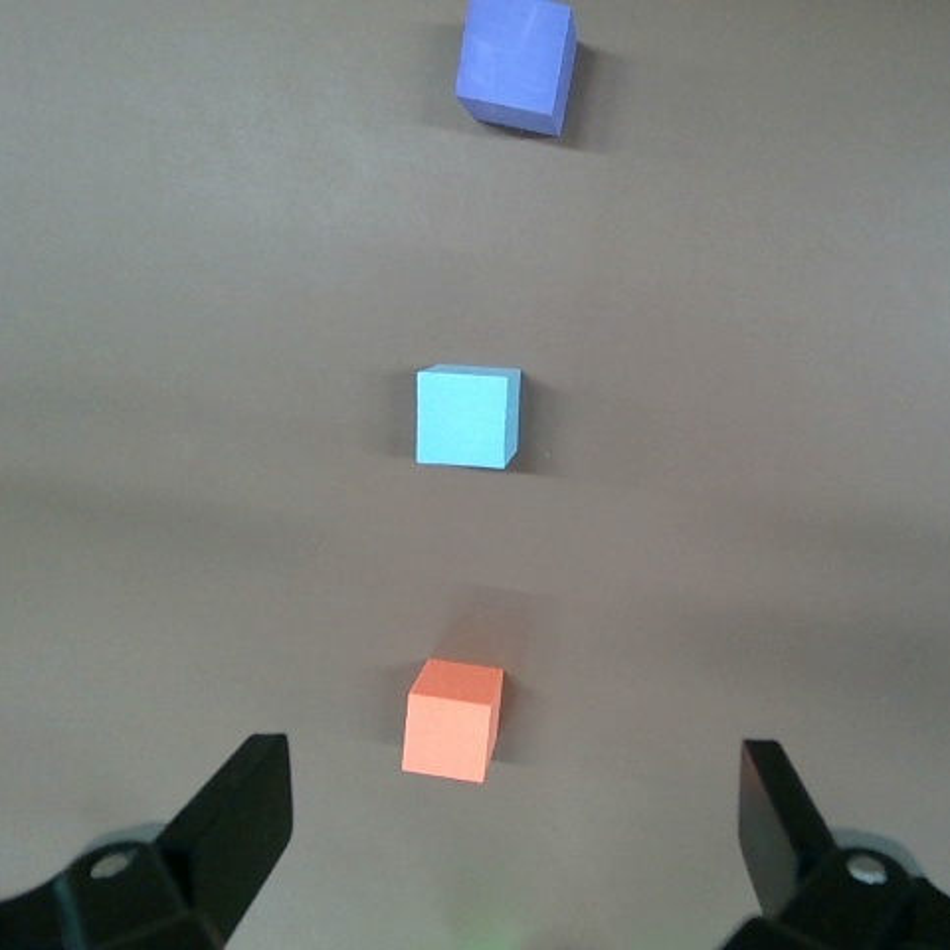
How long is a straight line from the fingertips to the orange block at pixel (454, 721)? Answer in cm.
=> 41.4 cm
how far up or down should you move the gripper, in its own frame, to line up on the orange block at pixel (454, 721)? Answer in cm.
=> down 16.1 cm
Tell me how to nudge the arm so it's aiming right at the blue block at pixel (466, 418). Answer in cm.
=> left 5.5 cm and up 5.9 cm
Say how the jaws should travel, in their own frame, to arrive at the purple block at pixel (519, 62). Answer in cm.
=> left 1.8 cm, up 27.0 cm and forward 31.8 cm
